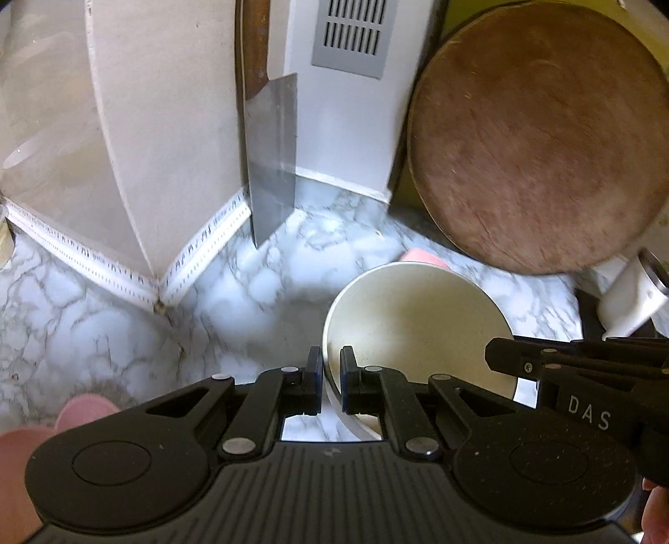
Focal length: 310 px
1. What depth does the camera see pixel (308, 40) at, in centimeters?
26.8cm
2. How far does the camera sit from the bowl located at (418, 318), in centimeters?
19.9cm
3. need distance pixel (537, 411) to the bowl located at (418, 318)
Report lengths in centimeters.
13.7cm
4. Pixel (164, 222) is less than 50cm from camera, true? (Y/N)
Y
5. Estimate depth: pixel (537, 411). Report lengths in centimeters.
6.2cm
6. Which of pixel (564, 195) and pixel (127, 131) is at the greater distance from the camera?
pixel (564, 195)
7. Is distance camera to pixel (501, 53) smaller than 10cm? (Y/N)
N
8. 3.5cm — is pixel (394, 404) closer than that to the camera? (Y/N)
N
